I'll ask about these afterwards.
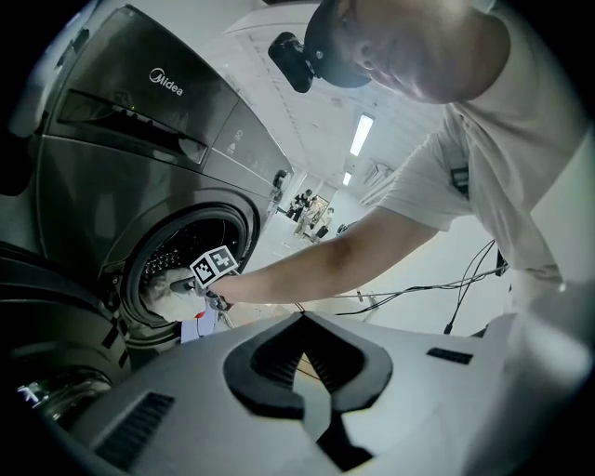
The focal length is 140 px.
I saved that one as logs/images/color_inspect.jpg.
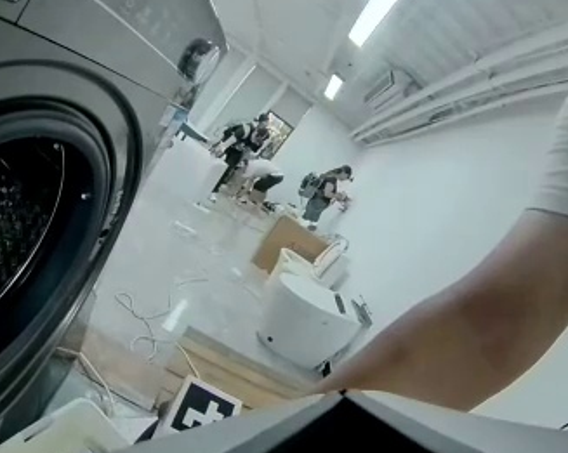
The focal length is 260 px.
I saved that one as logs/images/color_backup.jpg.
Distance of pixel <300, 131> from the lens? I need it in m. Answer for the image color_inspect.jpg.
3.20 meters from the camera.
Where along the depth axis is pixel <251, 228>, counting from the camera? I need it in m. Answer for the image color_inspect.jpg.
Somewhere near 0.47 meters.
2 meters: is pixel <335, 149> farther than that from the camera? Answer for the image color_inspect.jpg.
Yes.
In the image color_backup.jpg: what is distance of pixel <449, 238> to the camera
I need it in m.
1.46 meters or so.
